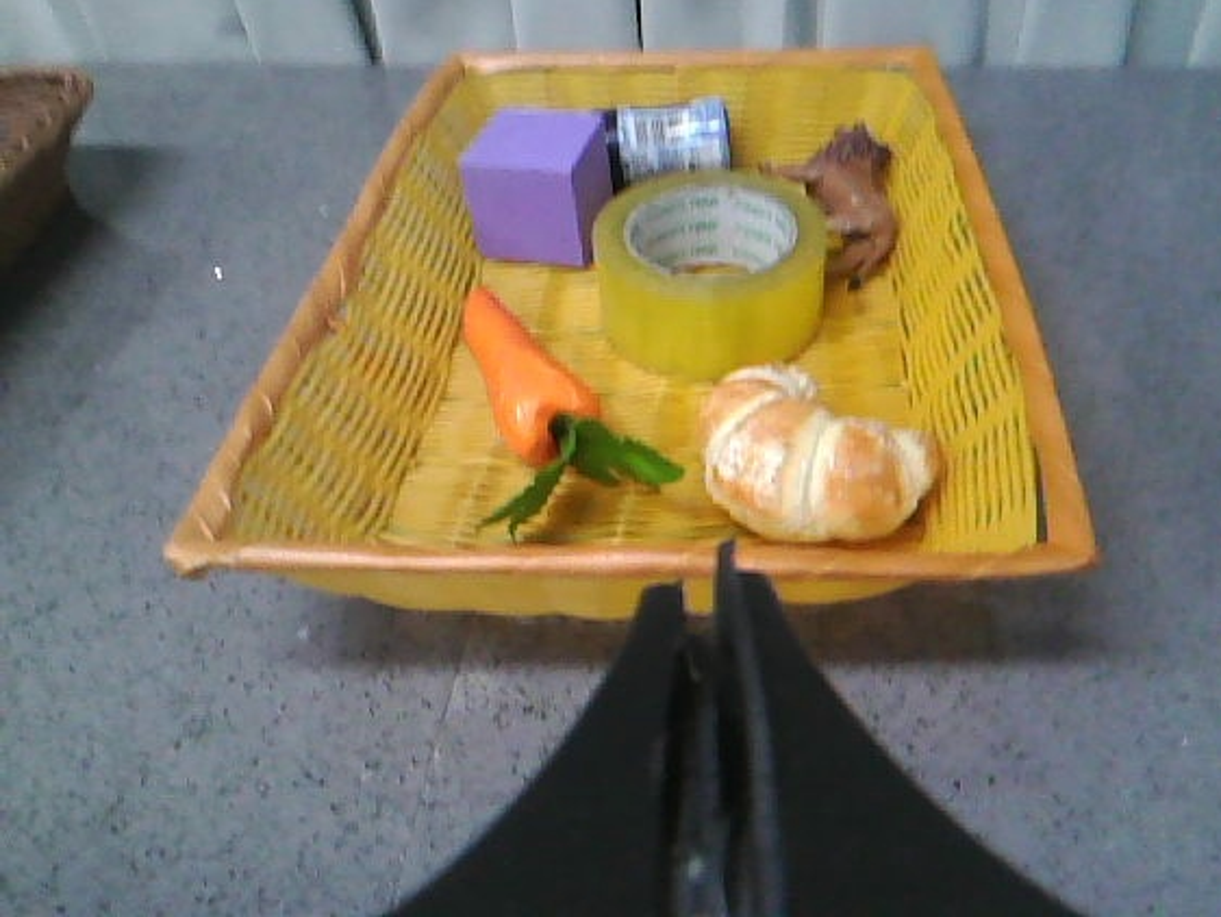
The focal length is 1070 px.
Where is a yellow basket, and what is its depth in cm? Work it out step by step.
Location: (355, 476)
Edges: (280, 339), (1038, 328)
Size in the image = sqrt((1038 - 280)**2 + (339 - 328)**2) = 758 px
True size ~ 29.9 cm
Depth = focal length * true size / size in the image = 1070 * 29.9 / 758 = 42.2 cm
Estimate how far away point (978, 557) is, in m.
0.332
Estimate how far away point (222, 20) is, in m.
0.765
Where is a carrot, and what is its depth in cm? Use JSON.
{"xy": [552, 429], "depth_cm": 41.8}
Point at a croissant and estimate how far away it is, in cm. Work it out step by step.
Location: (798, 472)
Edges: (702, 412), (907, 517)
Size in the image = sqrt((907 - 702)**2 + (517 - 412)**2) = 230 px
True size ~ 8.7 cm
Depth = focal length * true size / size in the image = 1070 * 8.7 / 230 = 40.5 cm
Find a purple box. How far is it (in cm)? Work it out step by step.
Location: (533, 172)
Edges: (535, 109), (535, 261)
Size in the image = 261 - 109 = 152 px
True size ~ 8.0 cm
Depth = focal length * true size / size in the image = 1070 * 8.0 / 152 = 56.3 cm
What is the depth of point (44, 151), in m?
0.567
